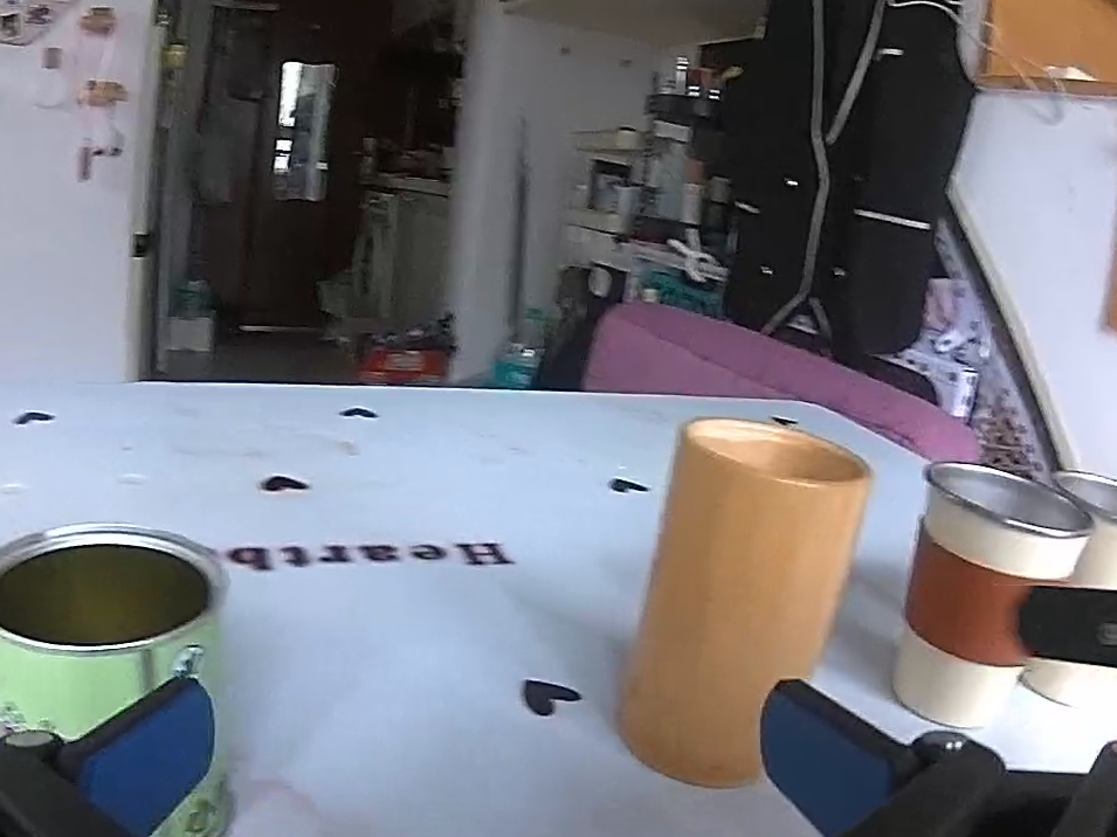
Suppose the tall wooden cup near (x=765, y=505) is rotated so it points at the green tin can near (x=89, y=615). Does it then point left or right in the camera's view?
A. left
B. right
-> A. left
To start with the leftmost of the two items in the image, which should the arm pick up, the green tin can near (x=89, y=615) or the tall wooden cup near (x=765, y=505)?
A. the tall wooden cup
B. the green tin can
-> B. the green tin can
